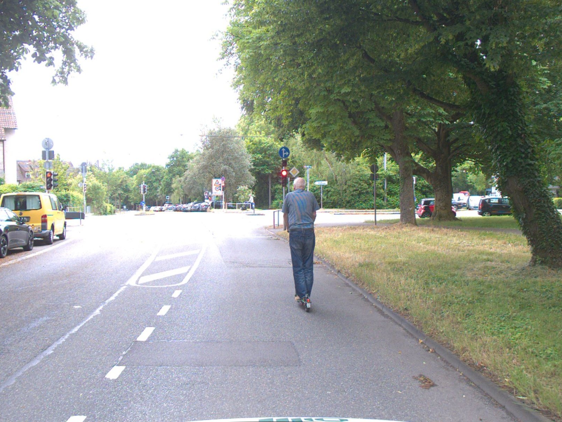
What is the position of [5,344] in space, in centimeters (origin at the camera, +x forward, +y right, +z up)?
(622, -303, -140)

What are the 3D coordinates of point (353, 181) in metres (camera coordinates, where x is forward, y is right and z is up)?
(60.93, 7.77, 2.98)

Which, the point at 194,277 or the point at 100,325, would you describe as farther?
the point at 194,277

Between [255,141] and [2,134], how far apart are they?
33.1m

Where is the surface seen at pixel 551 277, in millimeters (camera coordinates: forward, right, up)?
(9048, 4294, -1003)

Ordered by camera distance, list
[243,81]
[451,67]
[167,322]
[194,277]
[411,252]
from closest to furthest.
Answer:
[167,322], [451,67], [194,277], [411,252], [243,81]

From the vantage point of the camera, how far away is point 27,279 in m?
11.6

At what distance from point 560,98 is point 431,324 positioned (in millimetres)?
20906

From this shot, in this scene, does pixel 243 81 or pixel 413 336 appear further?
pixel 243 81

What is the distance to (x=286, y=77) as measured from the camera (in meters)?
12.2

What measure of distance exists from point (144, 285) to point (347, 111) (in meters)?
14.7

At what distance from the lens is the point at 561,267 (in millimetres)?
9564

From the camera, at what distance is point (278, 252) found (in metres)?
18.3

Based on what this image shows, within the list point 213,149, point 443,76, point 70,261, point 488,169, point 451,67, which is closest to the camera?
point 451,67

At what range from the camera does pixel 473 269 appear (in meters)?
10.5

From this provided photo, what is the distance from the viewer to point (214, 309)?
27.1ft

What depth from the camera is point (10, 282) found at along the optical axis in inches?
443

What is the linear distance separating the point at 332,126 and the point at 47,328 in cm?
2003

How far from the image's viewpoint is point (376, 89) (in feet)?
35.5

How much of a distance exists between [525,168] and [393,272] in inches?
112

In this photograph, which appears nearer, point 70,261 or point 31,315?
point 31,315

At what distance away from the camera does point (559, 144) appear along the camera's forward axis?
6.56 meters

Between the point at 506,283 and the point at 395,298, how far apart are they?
5.91 feet
